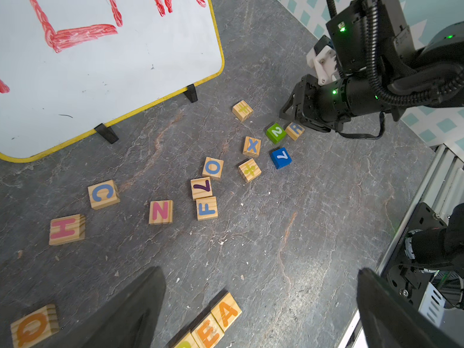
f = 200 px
[request] fingertip offset to the whiteboard located at (78, 61) in gripper frame in cm?
[reply] 23.4 to the left, 8.7 up, 22.5 forward
[request] Does the direction the gripper faces take it within 5 cm of the blue cube located at (281, 158)?
[reply] no
[request] lateral offset of the plus-sign block located at (249, 169) from the gripper fingers in cm?
[reply] 1.6 to the left
[request] Which way is the green cube located at (275, 132) from the gripper, left or right?
[reply] right
[request] how far forward along the tool axis is the blue cube located at (281, 158) relative to the finger tips
Use cm. Just the number.
[reply] 27.4
[request] After a 36 cm push forward along its pointing axis, is the end effector still shy of the plus-sign block located at (249, 169)?
[reply] no
